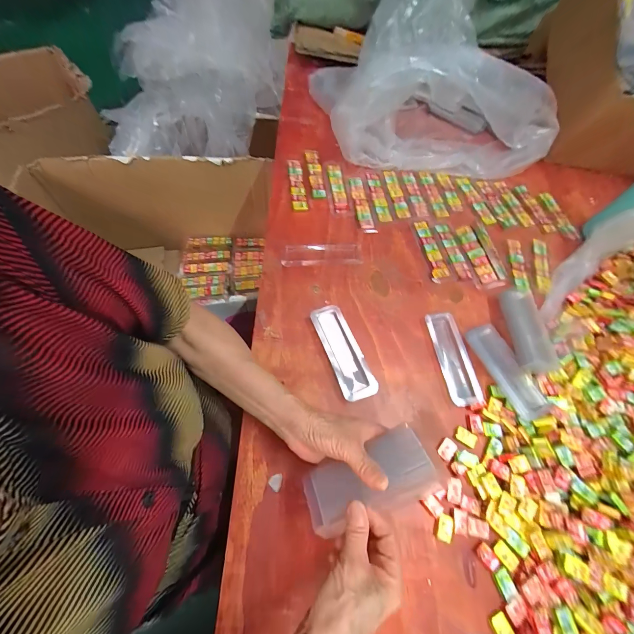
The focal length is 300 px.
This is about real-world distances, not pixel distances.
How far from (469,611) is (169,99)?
4.596ft

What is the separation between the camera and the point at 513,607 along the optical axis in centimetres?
32.7

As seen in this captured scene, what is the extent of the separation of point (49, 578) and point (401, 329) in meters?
0.431

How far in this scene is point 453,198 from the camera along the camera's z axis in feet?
1.887

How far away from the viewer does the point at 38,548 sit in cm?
18.2

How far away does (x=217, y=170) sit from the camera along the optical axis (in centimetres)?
67.9

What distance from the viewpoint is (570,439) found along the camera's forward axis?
15.59 inches

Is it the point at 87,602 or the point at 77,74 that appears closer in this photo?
the point at 87,602

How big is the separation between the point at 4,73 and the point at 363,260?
69.17 inches

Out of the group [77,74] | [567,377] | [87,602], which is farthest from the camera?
[77,74]

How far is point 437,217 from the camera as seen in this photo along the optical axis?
0.573 metres

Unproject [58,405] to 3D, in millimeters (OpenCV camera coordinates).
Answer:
(-167, 57, 194)

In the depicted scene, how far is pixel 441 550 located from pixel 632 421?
1.113 feet

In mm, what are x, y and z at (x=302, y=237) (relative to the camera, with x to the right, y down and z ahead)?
(-25, -136, 511)

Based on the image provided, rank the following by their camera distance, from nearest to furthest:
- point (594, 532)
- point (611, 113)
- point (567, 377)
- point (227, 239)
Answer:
point (594, 532) → point (567, 377) → point (611, 113) → point (227, 239)

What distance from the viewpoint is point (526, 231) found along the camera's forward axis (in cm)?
57.0

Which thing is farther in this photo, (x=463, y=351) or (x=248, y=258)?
(x=248, y=258)

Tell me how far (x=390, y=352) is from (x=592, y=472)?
0.968 ft

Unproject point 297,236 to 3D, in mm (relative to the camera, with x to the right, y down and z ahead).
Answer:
(-33, -138, 511)

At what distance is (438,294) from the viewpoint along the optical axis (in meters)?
0.499

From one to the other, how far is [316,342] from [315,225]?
214mm

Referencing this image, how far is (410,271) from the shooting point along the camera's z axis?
511 millimetres

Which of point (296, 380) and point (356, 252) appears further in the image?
point (356, 252)
